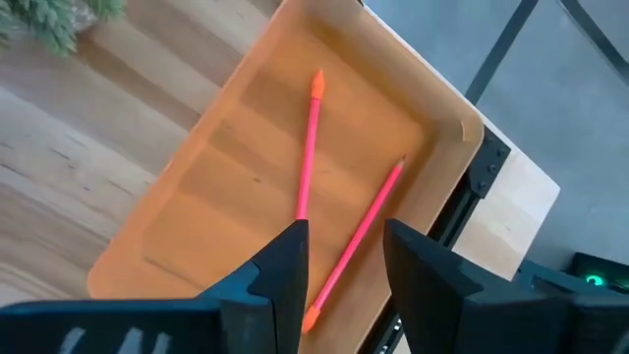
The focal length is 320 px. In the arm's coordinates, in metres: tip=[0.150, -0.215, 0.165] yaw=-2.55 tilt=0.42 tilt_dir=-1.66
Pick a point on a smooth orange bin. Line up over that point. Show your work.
Smooth orange bin: pixel (236, 167)
Spot straight below the gripper: (277, 190)
Gap right in the image ≈ -0.036 m
Gap up in the image ≈ 0.020 m
Image right, in the arm's axes = (cos(yaw), sin(yaw)) = (cos(-2.55), sin(-2.55)) = (-0.830, -0.558)
Image up, in the arm's axes = (-sin(yaw), cos(yaw)) = (0.558, -0.830)
Move = gap right * image right + gap up * image up = -0.036 * (-0.830, -0.558) + 0.020 * (0.558, -0.830) = (0.041, 0.003) m
Target = tip + move = (0.150, -0.215) + (0.041, 0.003) = (0.191, -0.212) m
Distance to move = sqrt(0.041^2 + 0.003^2) = 0.041 m
Lined up already (within 0.02 m)? 0.041 >= 0.02, so no
